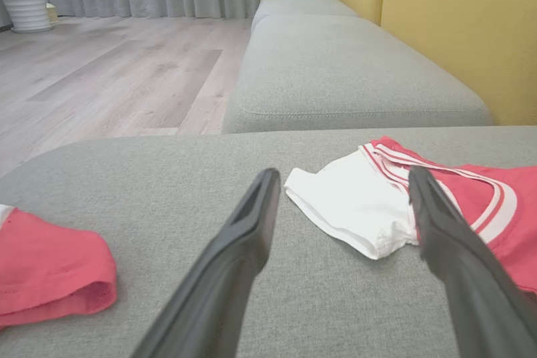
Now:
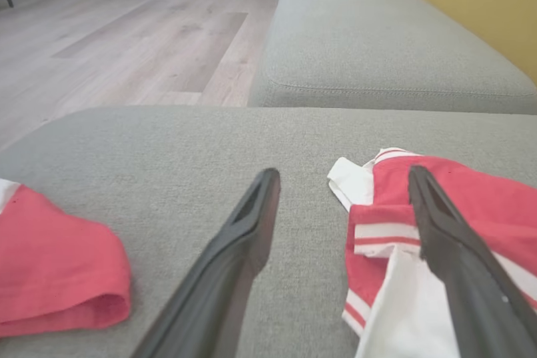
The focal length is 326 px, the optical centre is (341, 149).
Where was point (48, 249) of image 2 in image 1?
[45, 253]
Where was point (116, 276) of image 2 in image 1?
[105, 267]
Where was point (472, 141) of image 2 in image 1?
[415, 149]
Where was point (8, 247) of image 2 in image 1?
[10, 253]
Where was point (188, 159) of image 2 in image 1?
[164, 179]
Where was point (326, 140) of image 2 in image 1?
[287, 156]
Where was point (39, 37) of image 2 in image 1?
[14, 81]
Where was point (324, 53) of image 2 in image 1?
[290, 83]
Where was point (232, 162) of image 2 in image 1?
[204, 179]
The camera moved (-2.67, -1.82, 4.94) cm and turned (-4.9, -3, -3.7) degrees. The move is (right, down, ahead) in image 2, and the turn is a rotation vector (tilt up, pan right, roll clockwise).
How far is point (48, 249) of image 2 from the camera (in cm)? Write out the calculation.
In image 1: (45, 253)
Lens distortion: too large to triangulate
Depth ≈ 17.8 cm
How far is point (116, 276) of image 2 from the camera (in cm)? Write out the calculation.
In image 1: (105, 267)
Lens distortion: too large to triangulate
Depth ≈ 16.9 cm
